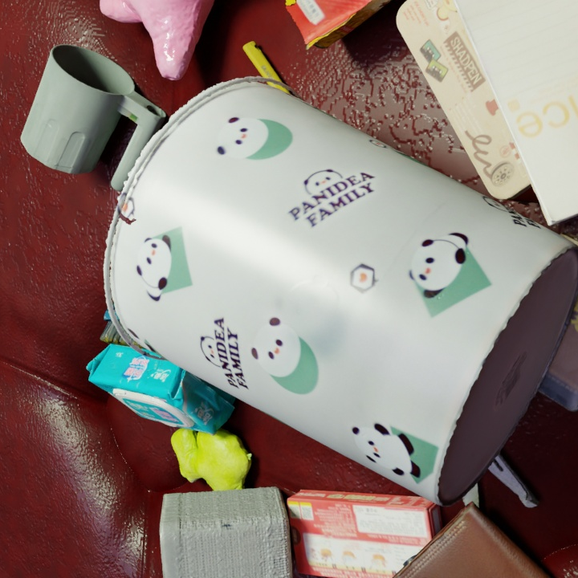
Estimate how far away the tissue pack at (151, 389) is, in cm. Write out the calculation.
Endpoints: (93, 358), (224, 424)
True size ≈ 14.7 cm
Apparent size = √((224 − 93)² + (424 − 358)²) = 147 px
Focal length ≈ 740 px
Distance = focal length × true size / apparent size = 740 × 14.7 / 147 = 74.0 cm
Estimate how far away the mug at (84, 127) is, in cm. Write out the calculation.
Endpoints: (39, 83), (161, 126)
True size ≈ 13.2 cm
Apparent size = √((161 − 39)² + (126 − 83)²) = 129 px
Distance = focal length × true size / apparent size = 740 × 13.2 / 129 = 75.7 cm
